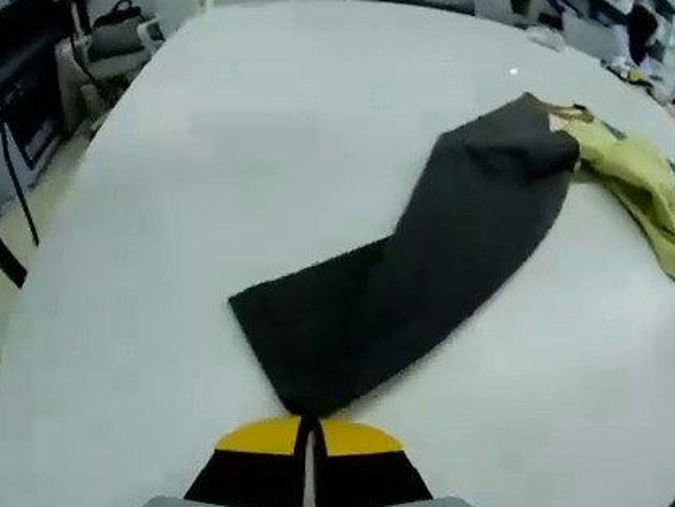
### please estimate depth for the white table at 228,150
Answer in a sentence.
It's roughly 0.25 m from the lens.

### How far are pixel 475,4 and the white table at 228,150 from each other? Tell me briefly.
roughly 2.27 m

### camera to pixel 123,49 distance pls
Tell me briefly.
Estimated at 1.37 m.

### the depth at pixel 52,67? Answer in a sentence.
The camera is 1.32 m from pixel 52,67.

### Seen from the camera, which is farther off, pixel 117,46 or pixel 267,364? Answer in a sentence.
Pixel 117,46 is further.

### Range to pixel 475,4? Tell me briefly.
Maybe 1.63 m.

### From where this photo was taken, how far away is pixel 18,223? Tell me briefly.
Looks like 1.16 m.

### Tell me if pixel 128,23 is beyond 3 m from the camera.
no

